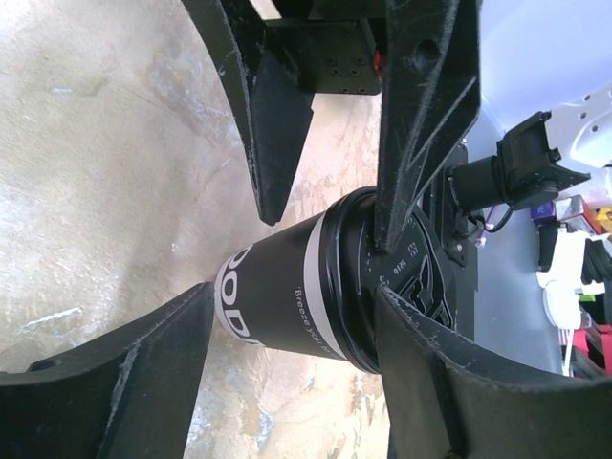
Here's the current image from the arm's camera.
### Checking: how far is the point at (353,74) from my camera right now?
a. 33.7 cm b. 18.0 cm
b.

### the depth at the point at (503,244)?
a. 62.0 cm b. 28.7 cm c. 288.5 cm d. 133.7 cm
a.

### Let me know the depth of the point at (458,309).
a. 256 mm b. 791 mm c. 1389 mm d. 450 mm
d.

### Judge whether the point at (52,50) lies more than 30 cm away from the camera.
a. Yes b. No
b.

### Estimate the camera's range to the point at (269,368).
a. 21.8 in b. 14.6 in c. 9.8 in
c.

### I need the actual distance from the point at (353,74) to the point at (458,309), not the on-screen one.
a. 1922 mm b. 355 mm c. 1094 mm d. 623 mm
b.

